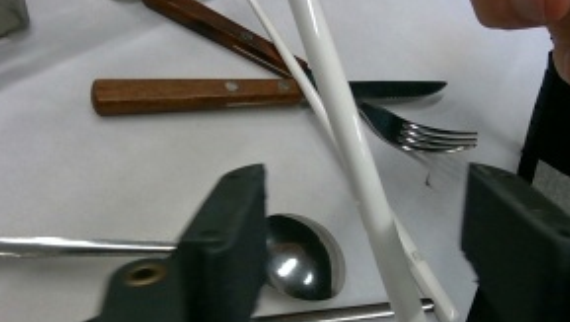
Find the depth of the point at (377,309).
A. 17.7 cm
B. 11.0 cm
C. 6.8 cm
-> A
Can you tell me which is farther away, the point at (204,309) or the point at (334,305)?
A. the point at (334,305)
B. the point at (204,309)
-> A
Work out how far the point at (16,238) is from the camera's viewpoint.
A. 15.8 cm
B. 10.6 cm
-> A
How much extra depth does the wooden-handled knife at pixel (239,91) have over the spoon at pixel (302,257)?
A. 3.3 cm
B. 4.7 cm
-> B
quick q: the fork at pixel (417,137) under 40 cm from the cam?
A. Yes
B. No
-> A
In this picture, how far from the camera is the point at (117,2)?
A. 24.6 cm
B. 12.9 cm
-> A
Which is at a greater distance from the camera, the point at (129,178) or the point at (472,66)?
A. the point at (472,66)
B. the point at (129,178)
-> A
